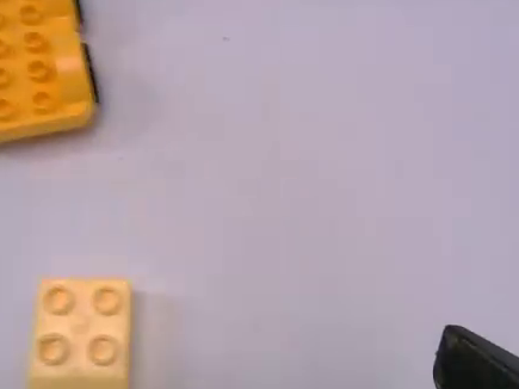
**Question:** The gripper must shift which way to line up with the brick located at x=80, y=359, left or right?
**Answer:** Left

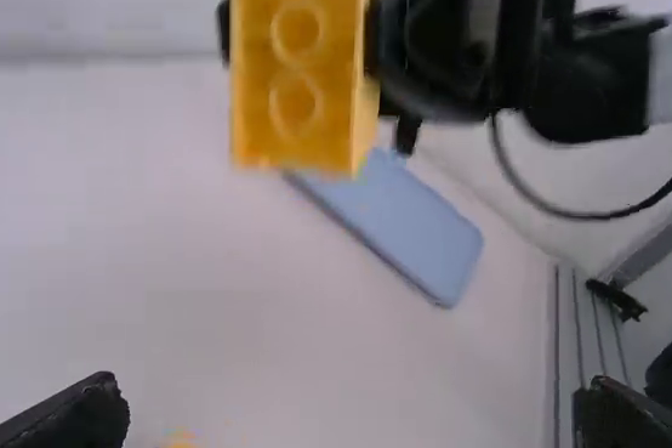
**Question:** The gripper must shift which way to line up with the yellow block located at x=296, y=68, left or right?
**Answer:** Left

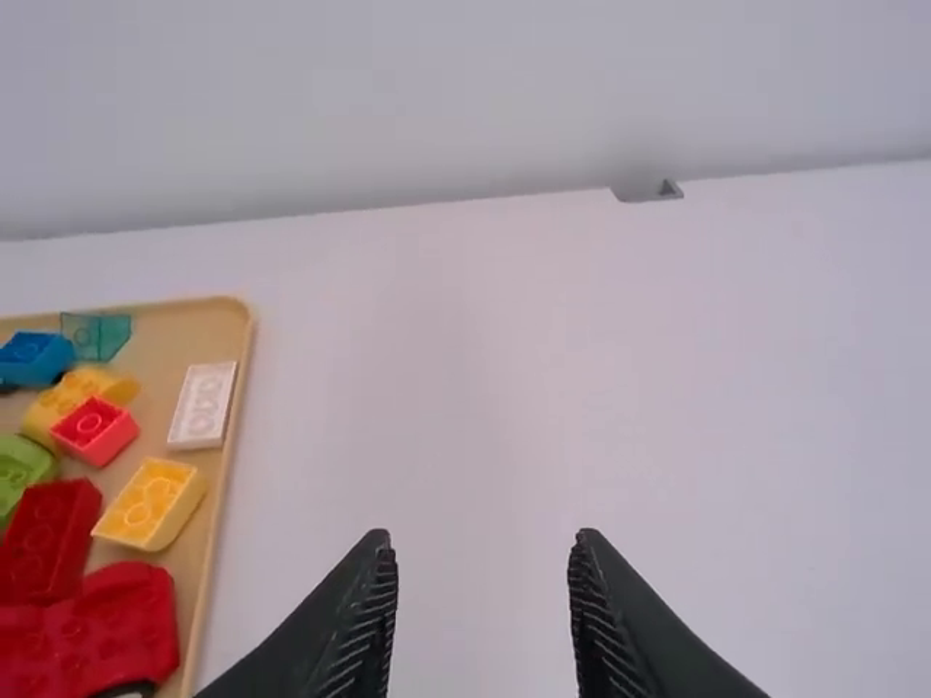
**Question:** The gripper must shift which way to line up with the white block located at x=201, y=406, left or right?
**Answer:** Left

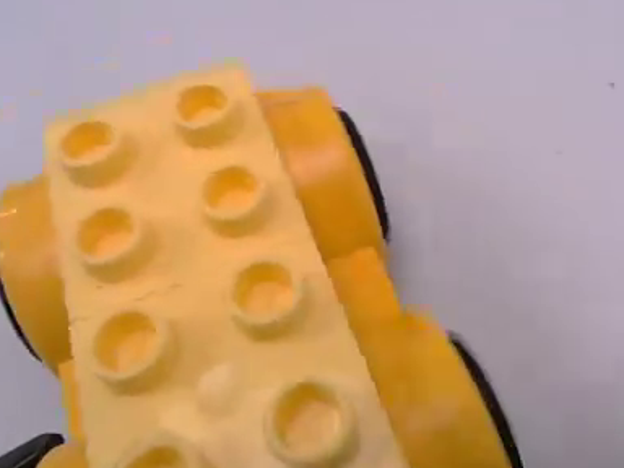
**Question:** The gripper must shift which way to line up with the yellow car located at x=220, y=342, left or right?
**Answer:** Left

